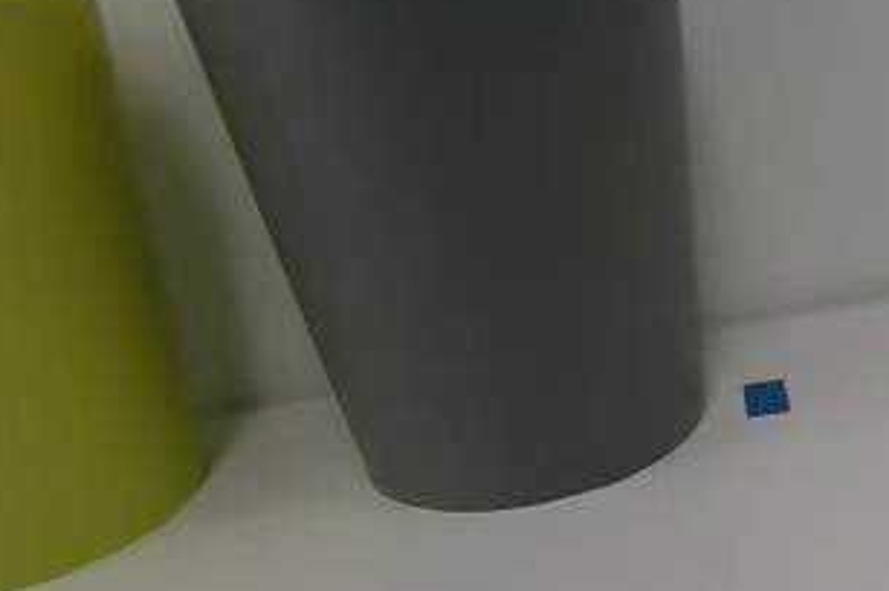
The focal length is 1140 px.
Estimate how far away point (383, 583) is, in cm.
42.1
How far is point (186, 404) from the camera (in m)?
0.54
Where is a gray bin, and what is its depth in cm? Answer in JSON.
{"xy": [467, 149], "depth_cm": 39.1}
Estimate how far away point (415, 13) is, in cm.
36.6
